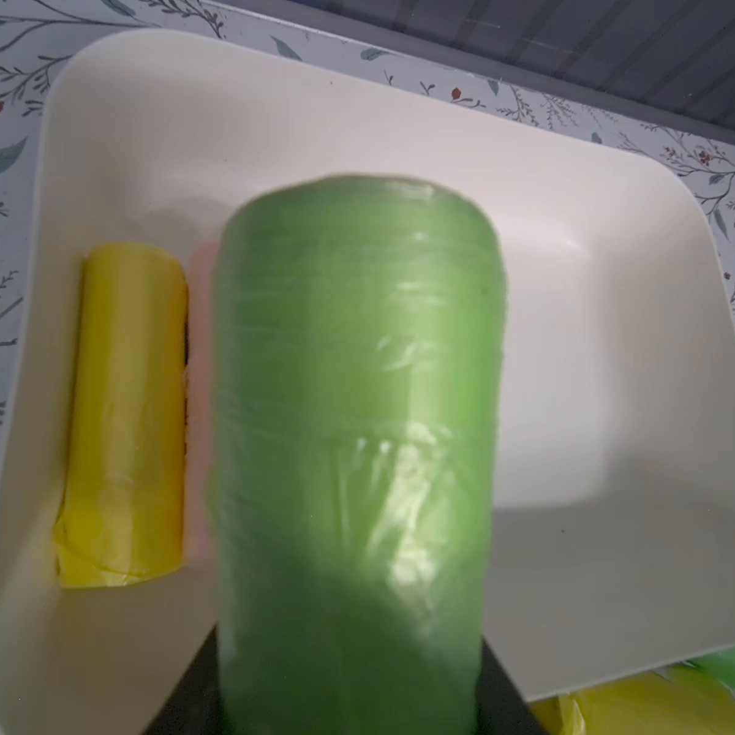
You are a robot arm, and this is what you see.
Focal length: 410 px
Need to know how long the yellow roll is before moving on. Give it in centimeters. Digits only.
12.7
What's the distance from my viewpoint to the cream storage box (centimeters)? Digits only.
26.8
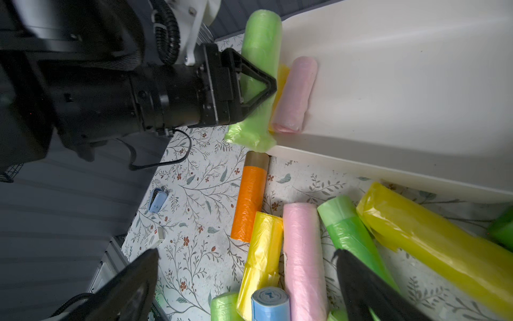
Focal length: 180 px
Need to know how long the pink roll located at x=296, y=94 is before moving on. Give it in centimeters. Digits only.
14.3
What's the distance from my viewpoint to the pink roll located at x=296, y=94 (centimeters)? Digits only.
31.7
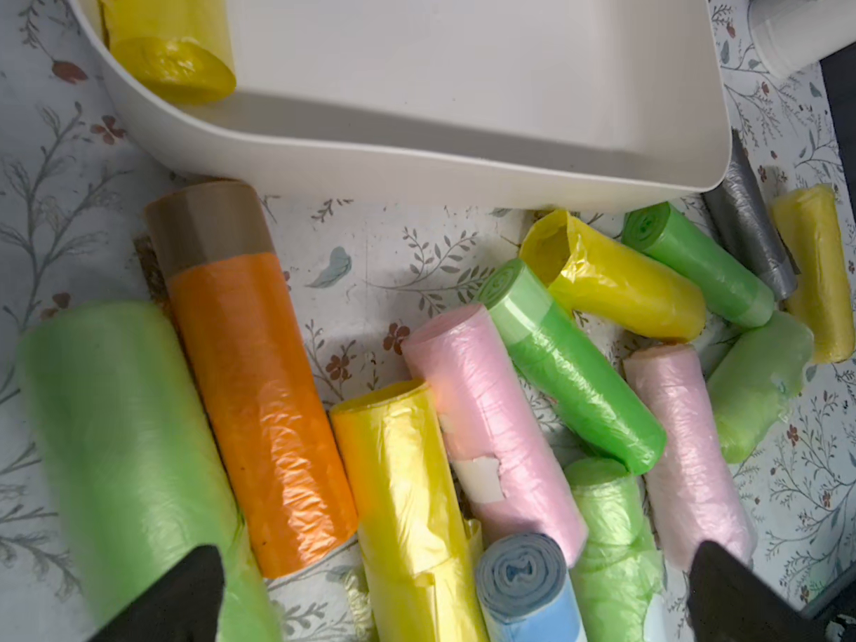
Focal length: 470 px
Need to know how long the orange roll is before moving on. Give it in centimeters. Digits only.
14.6
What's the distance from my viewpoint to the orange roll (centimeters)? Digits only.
18.4
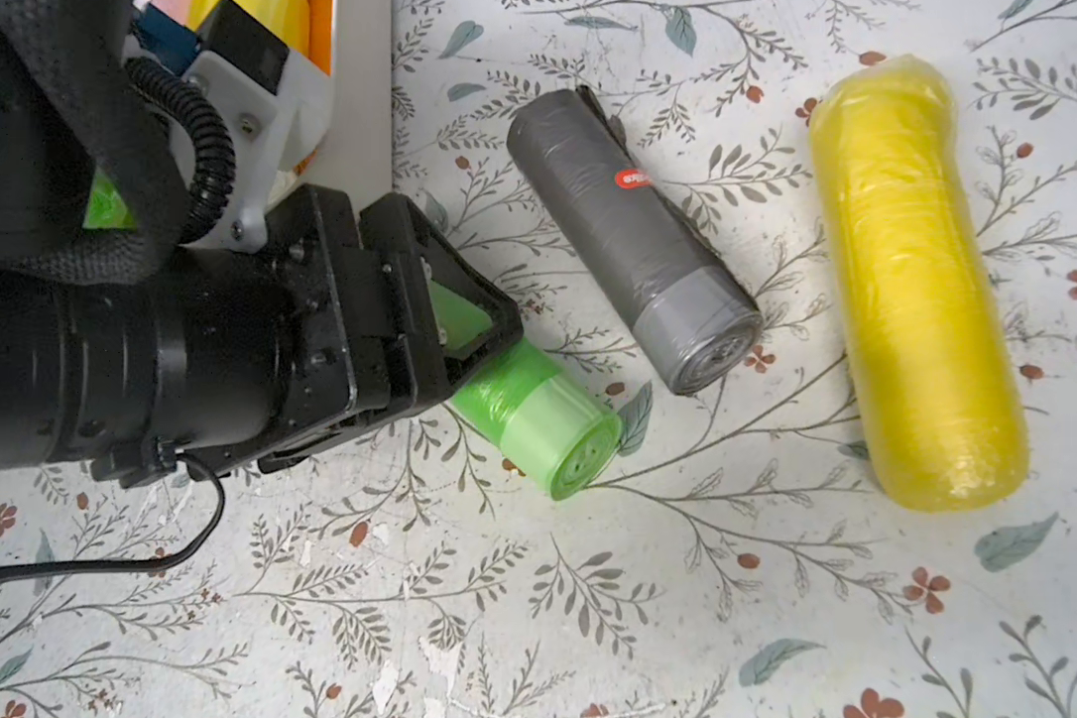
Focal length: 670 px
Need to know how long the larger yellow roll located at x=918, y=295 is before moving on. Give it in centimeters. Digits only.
16.5
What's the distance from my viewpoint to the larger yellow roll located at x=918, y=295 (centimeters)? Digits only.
23.6
